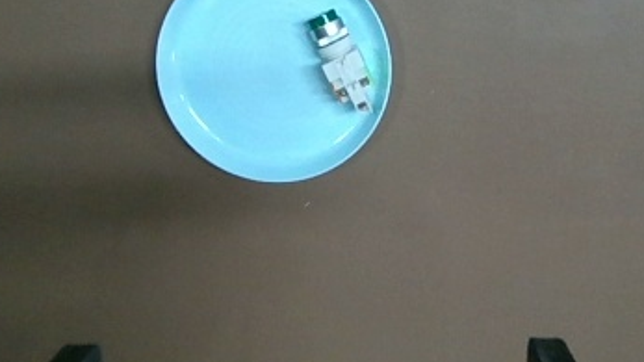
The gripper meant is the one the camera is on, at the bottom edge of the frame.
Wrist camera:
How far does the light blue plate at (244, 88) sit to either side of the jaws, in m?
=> 0.087 m left
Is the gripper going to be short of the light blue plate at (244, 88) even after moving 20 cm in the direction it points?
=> yes
